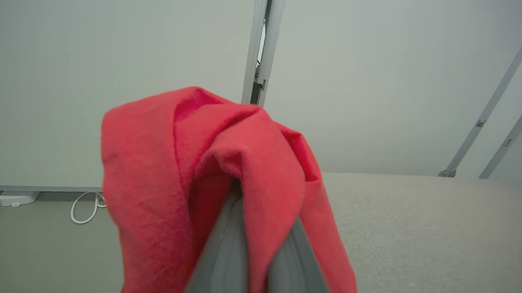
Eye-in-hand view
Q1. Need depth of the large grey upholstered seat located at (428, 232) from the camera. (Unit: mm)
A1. 311 millimeters.

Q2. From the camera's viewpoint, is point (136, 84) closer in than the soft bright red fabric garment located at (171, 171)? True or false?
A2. False.

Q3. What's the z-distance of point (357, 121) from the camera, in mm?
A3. 757 millimeters.

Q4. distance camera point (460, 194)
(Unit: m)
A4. 0.456 meters.

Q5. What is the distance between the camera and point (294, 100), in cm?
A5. 66.2 centimeters.

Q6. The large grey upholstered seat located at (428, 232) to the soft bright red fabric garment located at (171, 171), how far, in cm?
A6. 40.9 centimeters.

